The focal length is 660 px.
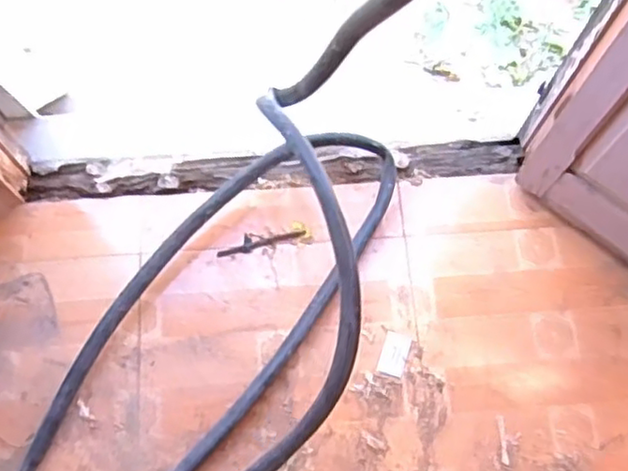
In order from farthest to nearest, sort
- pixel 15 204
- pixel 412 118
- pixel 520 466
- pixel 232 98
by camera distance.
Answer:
pixel 232 98 > pixel 412 118 > pixel 15 204 > pixel 520 466

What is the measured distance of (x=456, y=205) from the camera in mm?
1518

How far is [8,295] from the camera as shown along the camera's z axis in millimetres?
1425

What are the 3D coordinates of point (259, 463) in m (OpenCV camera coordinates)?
(-0.101, 0.420, 1.215)

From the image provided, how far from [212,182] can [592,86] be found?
2.693ft

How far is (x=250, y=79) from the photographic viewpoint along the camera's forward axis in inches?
75.23

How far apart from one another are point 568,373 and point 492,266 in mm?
269

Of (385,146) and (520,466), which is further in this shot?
(385,146)

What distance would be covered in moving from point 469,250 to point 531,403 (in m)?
0.357

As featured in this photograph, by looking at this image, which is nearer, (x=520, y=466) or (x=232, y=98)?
(x=520, y=466)

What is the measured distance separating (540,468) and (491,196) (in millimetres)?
595

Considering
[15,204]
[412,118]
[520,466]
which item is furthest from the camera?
[412,118]

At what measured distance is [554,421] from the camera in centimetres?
134.9

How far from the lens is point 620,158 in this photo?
1.227m

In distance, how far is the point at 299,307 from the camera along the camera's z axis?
1410 mm

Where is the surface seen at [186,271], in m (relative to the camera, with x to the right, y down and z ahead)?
(-0.282, 0.080, 1.460)

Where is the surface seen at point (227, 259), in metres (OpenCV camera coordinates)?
(-0.192, 0.053, 1.458)

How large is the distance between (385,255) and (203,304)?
0.414 metres

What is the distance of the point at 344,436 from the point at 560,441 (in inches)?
17.23

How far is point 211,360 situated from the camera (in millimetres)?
1390

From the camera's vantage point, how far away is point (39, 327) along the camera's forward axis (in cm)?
140.3

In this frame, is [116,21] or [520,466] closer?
[520,466]

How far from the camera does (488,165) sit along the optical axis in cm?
153.5
